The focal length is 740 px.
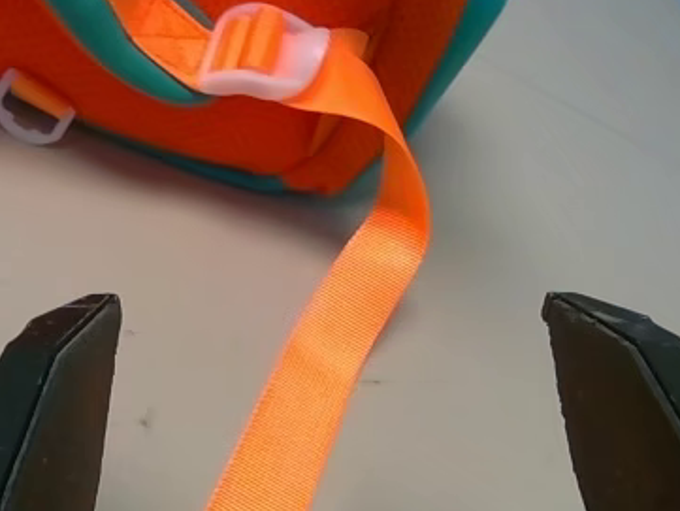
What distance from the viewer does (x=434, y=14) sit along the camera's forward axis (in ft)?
0.891

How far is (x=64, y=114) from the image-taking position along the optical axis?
248 mm

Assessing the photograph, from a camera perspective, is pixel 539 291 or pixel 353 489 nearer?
pixel 353 489

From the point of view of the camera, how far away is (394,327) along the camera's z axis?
0.276 meters

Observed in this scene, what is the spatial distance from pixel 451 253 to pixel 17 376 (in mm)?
257

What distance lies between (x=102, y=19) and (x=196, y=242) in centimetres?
8.2

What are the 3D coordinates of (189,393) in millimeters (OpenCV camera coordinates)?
(-43, 39, 209)

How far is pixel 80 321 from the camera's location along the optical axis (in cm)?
10.3

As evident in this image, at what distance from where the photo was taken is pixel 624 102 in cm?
59.0

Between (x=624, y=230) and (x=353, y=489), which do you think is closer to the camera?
(x=353, y=489)

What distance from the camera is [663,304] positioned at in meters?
0.389

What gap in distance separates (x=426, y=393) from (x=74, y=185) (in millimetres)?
140

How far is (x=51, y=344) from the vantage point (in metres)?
0.095

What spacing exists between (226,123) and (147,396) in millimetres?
101

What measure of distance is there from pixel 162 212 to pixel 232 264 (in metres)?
0.032

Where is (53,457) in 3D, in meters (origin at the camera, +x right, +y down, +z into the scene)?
(-0.035, 0.024, 0.087)

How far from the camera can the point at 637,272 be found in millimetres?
401

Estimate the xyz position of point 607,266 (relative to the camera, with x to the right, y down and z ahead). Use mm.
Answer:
(133, 6, 389)

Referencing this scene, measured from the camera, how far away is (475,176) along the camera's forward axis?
391 mm

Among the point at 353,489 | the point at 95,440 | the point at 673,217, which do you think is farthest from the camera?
the point at 673,217

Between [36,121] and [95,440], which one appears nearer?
[95,440]

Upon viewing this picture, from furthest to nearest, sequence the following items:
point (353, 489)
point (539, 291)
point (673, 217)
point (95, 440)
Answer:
point (673, 217) > point (539, 291) > point (353, 489) > point (95, 440)

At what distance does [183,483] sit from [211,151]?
0.413 feet
